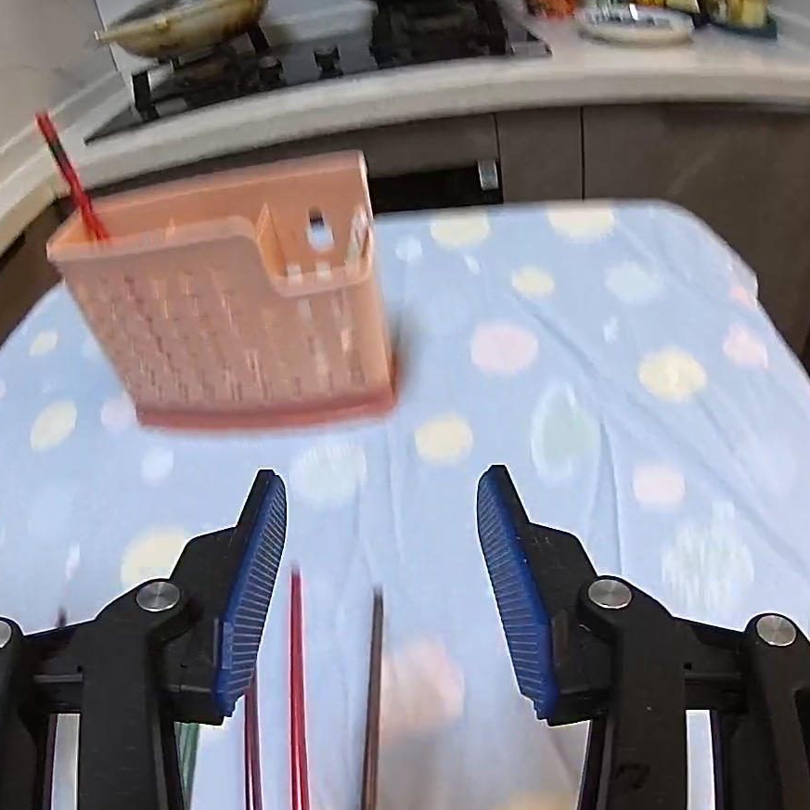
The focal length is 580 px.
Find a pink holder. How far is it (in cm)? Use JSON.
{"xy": [229, 296], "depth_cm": 29.5}
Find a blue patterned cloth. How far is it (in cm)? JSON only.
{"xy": [600, 351], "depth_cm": 36.3}
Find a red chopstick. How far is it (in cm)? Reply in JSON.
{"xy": [96, 229], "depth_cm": 33.0}
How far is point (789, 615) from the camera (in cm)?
20.3
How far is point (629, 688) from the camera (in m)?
0.057
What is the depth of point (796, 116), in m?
0.647
